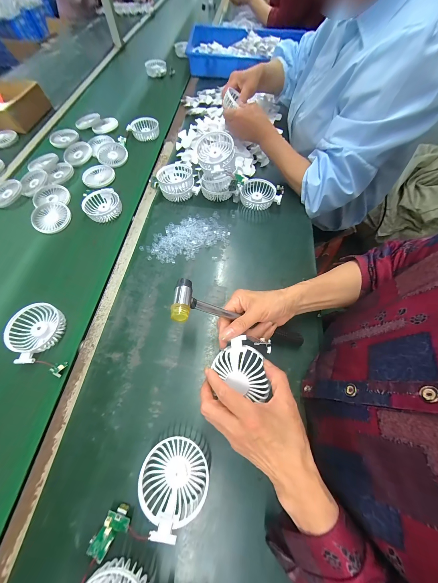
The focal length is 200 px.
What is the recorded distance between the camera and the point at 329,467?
0.831ft

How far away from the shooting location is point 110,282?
0.42m

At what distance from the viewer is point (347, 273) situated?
1.119ft

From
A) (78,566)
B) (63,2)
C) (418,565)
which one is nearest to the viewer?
(418,565)

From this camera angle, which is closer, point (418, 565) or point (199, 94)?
point (418, 565)

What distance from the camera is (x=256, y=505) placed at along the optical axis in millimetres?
277

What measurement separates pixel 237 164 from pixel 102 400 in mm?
625

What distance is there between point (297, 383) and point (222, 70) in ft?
3.65

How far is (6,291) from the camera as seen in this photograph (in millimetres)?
460

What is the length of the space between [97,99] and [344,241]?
4.484 ft

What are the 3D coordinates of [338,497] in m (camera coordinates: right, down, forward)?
(0.138, 0.238, 0.233)

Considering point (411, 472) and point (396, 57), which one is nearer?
point (411, 472)

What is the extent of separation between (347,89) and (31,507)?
0.86m

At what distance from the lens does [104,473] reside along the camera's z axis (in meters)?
0.29

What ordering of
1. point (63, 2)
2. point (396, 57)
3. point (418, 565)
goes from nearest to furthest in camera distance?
1. point (418, 565)
2. point (396, 57)
3. point (63, 2)

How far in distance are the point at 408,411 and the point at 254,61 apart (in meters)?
1.16

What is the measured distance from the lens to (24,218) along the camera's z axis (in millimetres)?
501

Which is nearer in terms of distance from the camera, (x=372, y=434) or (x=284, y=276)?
(x=372, y=434)

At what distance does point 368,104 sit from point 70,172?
72.5 centimetres

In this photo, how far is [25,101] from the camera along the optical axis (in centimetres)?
62.9

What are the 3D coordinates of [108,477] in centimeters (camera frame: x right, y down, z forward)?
(-15.7, 26.4, 28.7)

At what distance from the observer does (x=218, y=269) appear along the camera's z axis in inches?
17.39

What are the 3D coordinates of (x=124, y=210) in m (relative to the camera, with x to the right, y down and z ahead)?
(-0.241, -0.207, 0.518)
